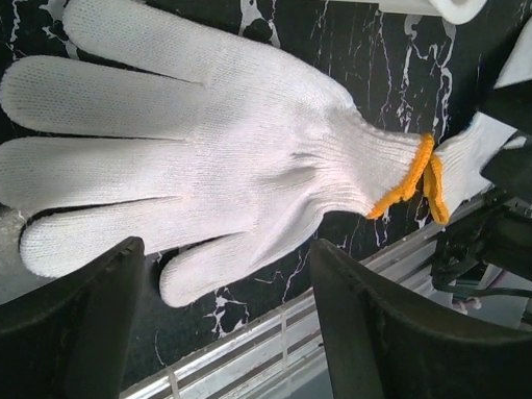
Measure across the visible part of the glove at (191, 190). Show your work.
Physical span ≈ 12.6 cm
Edge pixels: (160, 286), (242, 38)
Span in pixels = √((242 - 160)² + (286 - 38)²) = 261 px
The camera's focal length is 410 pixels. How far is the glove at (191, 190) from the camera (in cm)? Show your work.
Depth = focal length × physical span / span in pixels = 410 × 12.6 / 261 = 19.8 cm
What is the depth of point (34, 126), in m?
0.150
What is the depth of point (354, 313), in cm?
9.7
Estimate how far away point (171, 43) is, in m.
0.168
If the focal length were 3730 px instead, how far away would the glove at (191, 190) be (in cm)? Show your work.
Depth = focal length × physical span / span in pixels = 3730 × 12.6 / 261 = 180.1 cm
